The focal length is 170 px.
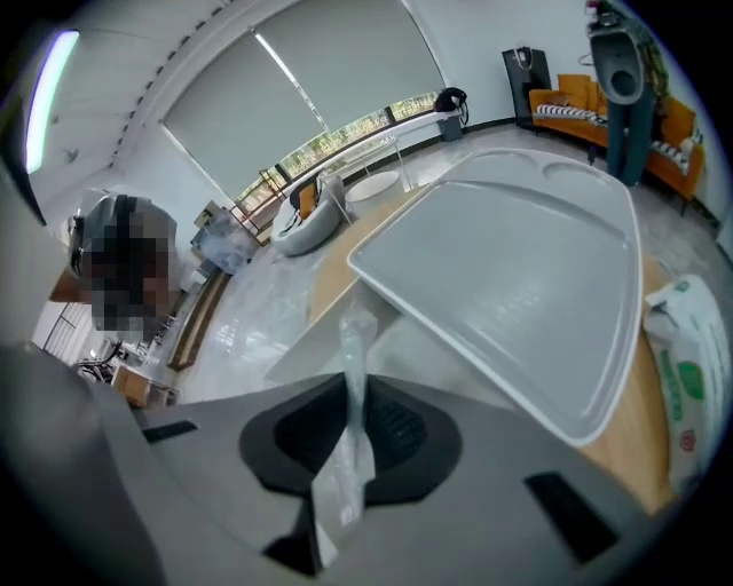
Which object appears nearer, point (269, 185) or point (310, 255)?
point (310, 255)

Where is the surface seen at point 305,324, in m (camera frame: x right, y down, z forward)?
(-0.328, 0.198, 0.987)

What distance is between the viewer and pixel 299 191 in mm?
1683

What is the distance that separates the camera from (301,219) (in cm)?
156.7

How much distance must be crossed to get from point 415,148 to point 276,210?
225.1 cm

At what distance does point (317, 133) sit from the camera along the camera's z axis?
1798 mm

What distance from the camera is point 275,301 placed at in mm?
1299

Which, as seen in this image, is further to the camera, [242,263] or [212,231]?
[242,263]

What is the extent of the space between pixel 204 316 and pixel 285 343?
1769mm

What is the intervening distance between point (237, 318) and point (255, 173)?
6.864 ft

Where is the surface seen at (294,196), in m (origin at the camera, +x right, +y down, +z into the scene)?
(-0.730, -1.054, 1.715)

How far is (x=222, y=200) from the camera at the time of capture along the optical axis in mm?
2096

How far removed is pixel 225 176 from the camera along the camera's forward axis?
189.7 cm

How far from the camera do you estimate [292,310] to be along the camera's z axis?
44.07 inches

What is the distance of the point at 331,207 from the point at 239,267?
6.191ft

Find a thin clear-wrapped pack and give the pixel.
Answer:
(345, 482)

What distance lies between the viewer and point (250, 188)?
215.1cm

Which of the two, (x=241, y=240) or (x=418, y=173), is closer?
(x=418, y=173)
